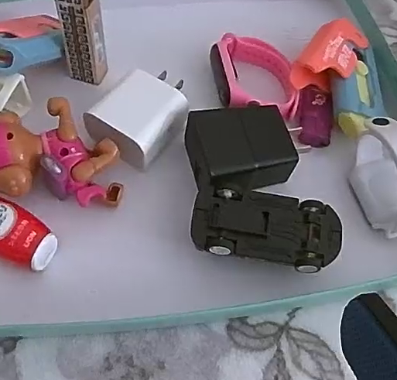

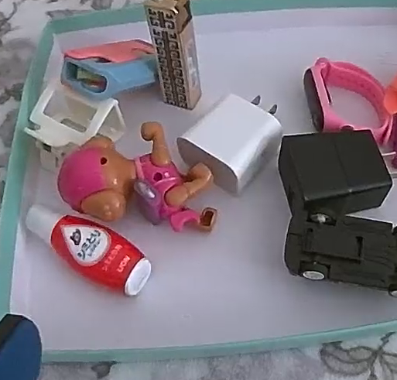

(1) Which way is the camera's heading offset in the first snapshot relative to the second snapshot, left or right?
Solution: right
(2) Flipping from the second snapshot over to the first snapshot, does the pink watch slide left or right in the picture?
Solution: left
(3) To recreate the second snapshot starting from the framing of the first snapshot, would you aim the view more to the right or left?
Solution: left
